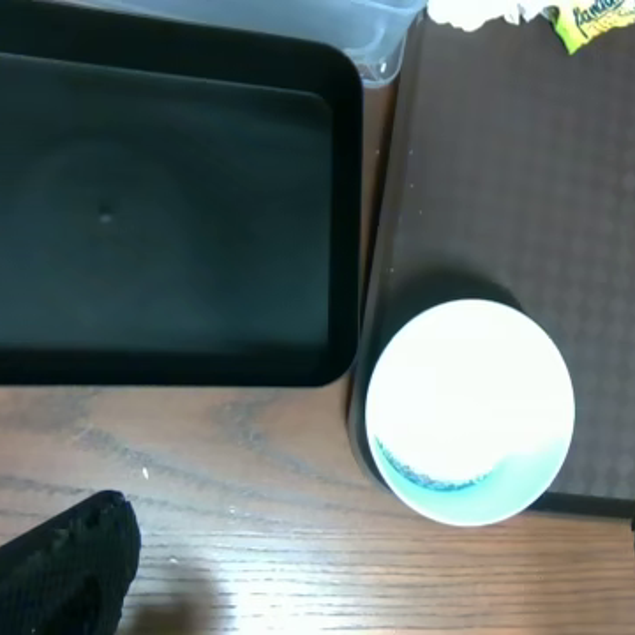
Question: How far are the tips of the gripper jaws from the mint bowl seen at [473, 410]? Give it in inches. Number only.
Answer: 10.0

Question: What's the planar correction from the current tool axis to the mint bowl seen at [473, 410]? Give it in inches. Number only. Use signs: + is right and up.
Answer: (2.1, -5.0)

